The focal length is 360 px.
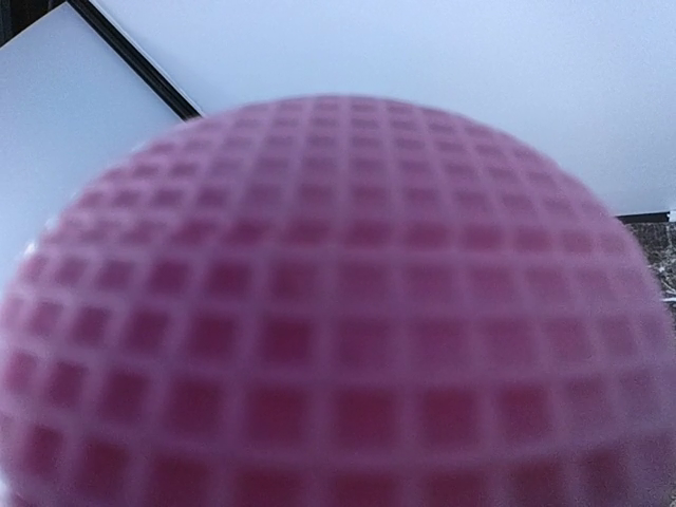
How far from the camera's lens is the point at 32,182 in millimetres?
546

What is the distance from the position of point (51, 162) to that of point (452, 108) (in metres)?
0.753

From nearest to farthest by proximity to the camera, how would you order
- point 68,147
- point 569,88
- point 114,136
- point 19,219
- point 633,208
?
point 569,88 < point 633,208 < point 19,219 < point 68,147 < point 114,136

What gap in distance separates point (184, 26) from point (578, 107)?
26.63 inches

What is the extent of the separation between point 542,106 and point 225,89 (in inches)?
22.90

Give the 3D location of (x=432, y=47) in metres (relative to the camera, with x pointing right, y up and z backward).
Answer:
(0.137, 0.272, -0.409)

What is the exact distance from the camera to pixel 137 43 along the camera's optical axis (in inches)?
25.61

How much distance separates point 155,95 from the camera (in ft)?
2.383

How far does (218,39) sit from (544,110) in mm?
551

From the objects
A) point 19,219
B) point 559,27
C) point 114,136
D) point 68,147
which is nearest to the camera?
point 559,27

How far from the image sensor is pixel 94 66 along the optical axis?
0.622m

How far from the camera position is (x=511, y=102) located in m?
0.415

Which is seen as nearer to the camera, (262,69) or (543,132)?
(543,132)

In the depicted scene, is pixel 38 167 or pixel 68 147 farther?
pixel 68 147

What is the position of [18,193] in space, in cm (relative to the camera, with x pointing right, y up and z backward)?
(-61.5, 11.9, -52.7)

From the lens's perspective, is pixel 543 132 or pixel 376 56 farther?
pixel 376 56

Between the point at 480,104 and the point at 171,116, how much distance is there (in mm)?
667

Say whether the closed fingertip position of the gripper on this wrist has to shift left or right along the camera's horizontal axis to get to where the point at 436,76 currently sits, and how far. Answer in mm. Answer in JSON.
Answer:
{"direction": "right", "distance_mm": 149}

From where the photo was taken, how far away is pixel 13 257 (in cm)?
51.8

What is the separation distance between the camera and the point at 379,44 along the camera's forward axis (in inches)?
17.51

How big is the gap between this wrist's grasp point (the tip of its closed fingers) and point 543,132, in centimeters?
49.3

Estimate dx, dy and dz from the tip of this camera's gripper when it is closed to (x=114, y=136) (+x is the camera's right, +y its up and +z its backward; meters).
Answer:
(-0.465, 0.307, -0.571)

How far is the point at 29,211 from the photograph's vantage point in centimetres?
54.3

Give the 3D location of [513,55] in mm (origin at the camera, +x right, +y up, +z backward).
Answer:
(229, 245, -360)

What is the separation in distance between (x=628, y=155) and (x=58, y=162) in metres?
0.990

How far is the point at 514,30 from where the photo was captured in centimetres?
33.2
